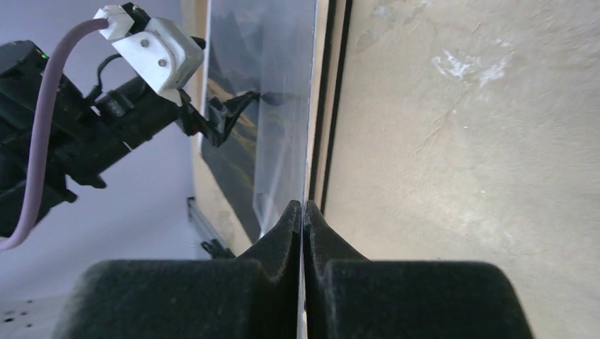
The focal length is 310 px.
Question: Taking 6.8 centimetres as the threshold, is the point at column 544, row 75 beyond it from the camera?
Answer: yep

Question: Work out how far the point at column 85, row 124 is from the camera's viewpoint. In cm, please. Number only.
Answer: 26.9

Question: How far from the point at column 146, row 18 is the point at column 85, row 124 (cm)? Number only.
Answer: 11.3

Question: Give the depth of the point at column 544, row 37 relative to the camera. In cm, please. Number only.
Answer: 14.7

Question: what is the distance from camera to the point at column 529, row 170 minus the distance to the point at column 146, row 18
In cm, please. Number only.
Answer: -6.6

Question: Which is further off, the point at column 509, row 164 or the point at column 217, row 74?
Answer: point at column 217, row 74

